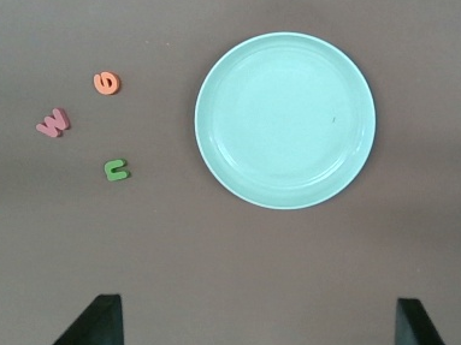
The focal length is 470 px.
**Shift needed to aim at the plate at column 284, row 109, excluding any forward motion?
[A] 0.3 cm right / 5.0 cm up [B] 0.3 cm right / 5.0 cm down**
A

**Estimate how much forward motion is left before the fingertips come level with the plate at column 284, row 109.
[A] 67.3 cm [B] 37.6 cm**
B

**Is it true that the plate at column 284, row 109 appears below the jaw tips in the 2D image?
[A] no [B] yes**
A

